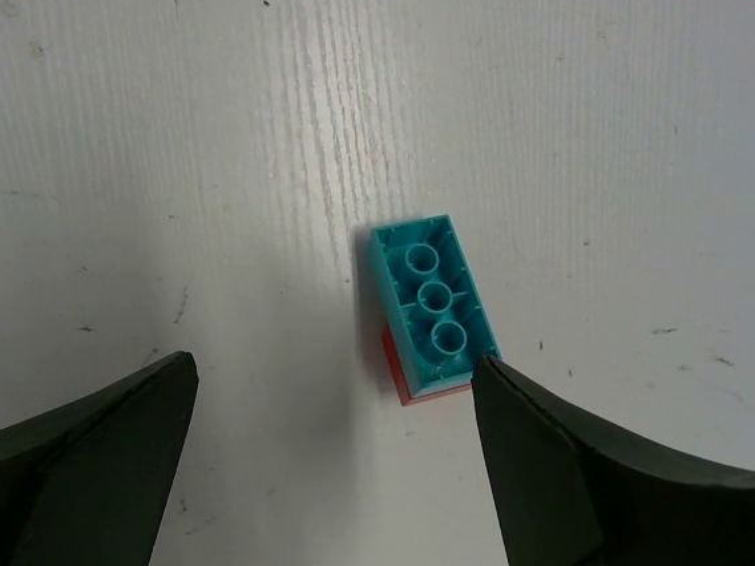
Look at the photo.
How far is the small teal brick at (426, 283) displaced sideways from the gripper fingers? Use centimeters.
I need to move sideways to line up with the small teal brick at (426, 283), and the move is 3.3cm right.
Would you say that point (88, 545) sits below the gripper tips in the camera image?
Yes.
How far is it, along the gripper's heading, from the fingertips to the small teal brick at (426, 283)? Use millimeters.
Looking down the gripper's axis, the fingertips are behind the small teal brick at (426, 283) by 48mm.
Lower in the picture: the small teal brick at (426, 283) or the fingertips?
The fingertips are lower in the picture.
